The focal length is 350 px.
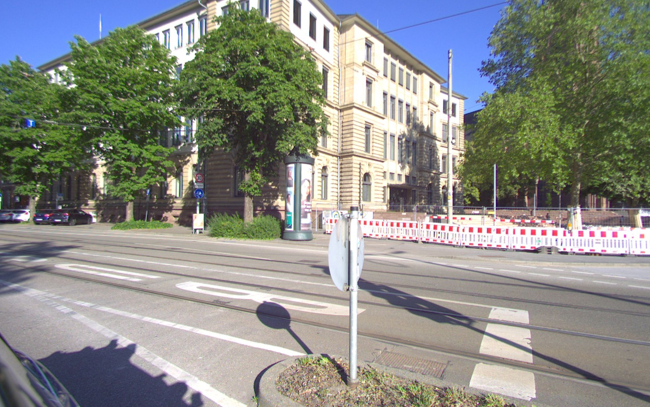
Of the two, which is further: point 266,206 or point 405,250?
point 266,206

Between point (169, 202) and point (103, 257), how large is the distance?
2286 cm

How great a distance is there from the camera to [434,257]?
12.9 meters

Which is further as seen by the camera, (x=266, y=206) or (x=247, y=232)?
(x=266, y=206)

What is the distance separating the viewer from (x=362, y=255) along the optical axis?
13.4 m

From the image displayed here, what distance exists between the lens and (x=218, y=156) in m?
28.9

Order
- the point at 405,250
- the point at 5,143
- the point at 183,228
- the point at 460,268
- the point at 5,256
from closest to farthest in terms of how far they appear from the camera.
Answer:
the point at 460,268
the point at 5,256
the point at 405,250
the point at 183,228
the point at 5,143

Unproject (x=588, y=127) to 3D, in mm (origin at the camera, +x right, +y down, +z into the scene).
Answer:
(20391, -5716, 27192)

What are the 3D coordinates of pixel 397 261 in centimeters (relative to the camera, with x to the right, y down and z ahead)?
(236, 184, 1141)

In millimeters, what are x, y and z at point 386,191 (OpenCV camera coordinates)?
(6799, -1300, 38552)

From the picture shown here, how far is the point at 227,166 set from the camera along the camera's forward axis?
1115 inches

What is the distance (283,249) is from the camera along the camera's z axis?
1514cm

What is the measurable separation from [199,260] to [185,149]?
23388 mm

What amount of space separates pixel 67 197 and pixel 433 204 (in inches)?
1814

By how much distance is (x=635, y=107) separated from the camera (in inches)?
992

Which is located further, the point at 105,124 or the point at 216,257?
the point at 105,124

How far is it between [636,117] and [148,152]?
35.2 m

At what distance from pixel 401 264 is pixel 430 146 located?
38.9m

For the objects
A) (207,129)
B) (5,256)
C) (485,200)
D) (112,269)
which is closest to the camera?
(112,269)

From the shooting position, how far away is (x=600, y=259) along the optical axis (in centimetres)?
1279

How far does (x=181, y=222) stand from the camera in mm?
31158

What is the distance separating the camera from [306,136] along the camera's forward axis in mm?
18291

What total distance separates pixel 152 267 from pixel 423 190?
3908 cm
